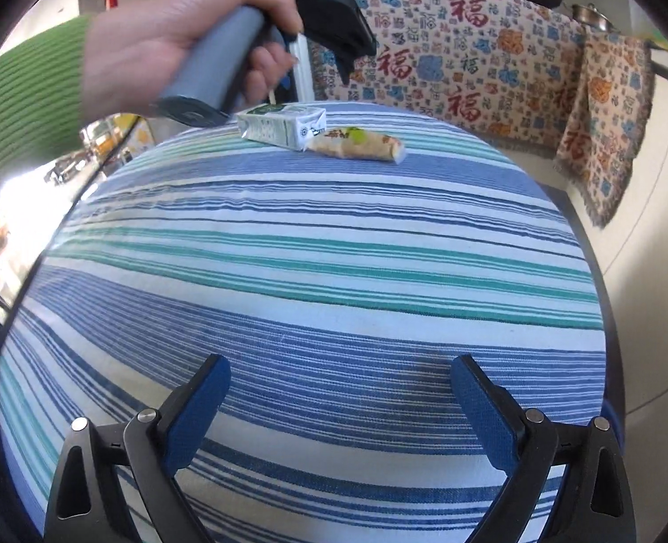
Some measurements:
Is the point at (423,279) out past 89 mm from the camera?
Yes
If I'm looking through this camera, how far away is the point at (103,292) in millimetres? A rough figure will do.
162 mm
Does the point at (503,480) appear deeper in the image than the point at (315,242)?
No
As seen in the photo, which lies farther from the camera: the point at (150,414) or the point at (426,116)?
The point at (426,116)
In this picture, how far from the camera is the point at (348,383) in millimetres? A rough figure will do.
112 mm
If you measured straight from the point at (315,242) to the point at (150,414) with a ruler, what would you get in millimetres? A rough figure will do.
134 mm
